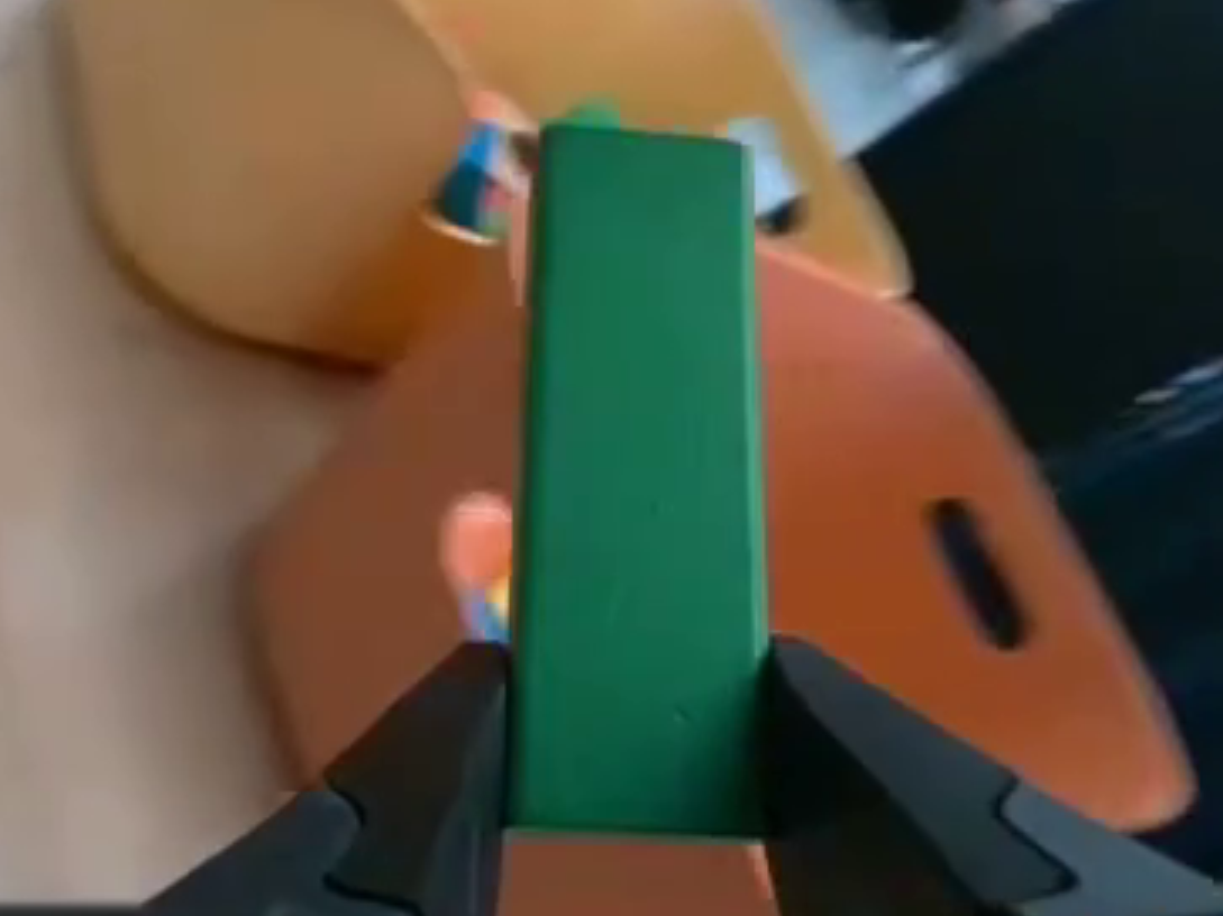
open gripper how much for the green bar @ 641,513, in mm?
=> That'd be about 24 millimetres.
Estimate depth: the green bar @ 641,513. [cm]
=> It's roughly 10.7 centimetres from the lens.
